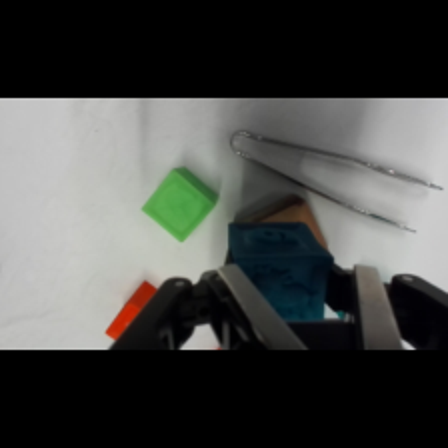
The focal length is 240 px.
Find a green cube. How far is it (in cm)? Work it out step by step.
Location: (183, 201)
Edge pixels: (161, 187), (201, 220)
Size in the image = sqrt((201 - 161)^2 + (220 - 187)^2) = 52 px
Real size ≈ 5.2 cm
Depth = focal length * real size / size in the image = 240 * 5.2 / 52 = 24.0 cm
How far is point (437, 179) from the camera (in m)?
0.273
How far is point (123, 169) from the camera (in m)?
0.287
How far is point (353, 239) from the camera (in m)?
0.294
